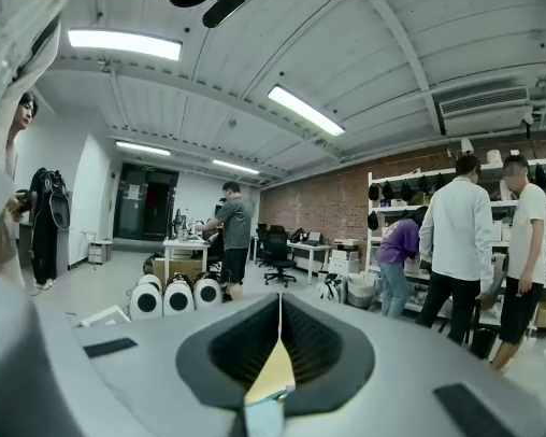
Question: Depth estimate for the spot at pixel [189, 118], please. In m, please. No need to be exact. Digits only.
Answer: 2.6

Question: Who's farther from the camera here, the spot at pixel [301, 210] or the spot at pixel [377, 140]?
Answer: spot at pixel [301, 210]

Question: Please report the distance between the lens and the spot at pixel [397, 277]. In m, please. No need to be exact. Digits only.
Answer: 1.3

